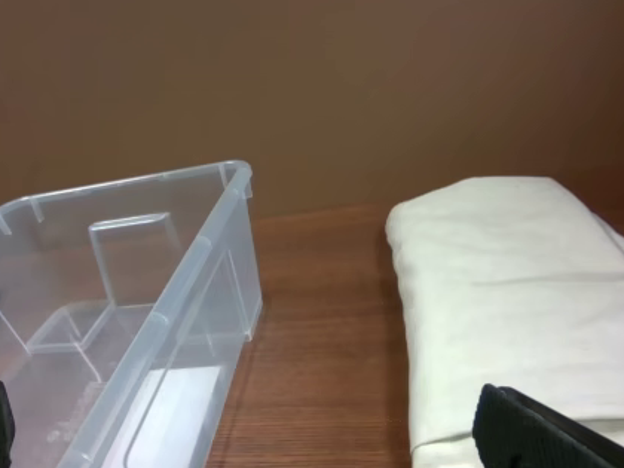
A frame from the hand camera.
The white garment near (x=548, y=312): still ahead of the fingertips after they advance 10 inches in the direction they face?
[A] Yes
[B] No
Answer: [B] No
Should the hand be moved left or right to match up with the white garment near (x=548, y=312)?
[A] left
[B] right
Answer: [B] right
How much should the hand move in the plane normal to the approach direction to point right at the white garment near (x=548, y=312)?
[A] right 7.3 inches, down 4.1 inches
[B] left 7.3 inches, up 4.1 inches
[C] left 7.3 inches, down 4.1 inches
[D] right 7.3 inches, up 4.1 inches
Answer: [A] right 7.3 inches, down 4.1 inches
